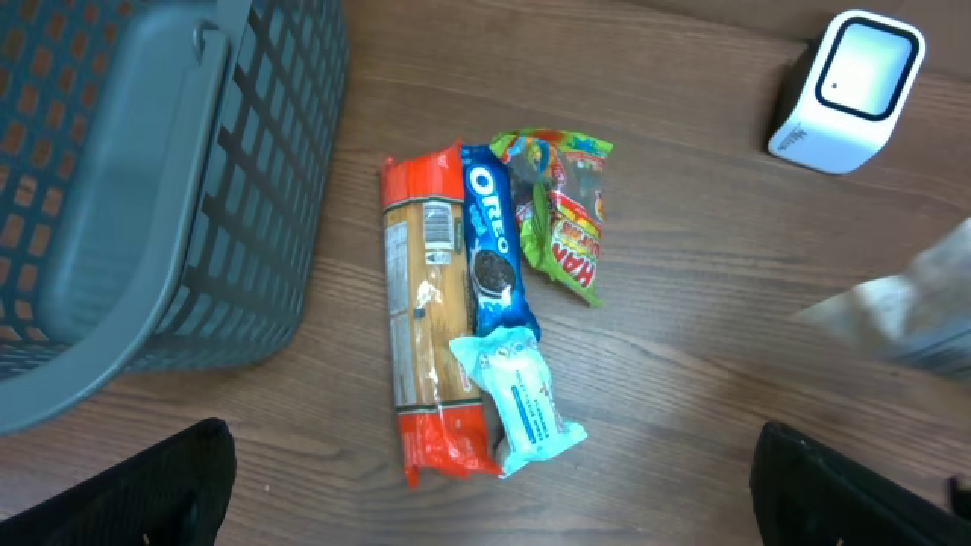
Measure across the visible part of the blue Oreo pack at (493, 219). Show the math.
Physical size ≈ 17.3 cm
Endpoints: (485, 146), (507, 327)
Size in pixels = √((507 - 485)² + (327 - 146)²) = 182 px
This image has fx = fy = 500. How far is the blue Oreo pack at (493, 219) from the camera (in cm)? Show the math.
Depth = focal length × physical size / size in pixels = 500 × 17.3 / 182 = 47.5 cm
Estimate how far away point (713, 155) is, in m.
0.512
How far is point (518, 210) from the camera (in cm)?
47.4
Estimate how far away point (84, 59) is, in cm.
48.1
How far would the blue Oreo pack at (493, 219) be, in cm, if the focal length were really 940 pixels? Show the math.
Depth = focal length × physical size / size in pixels = 940 × 17.3 / 182 = 89.4 cm
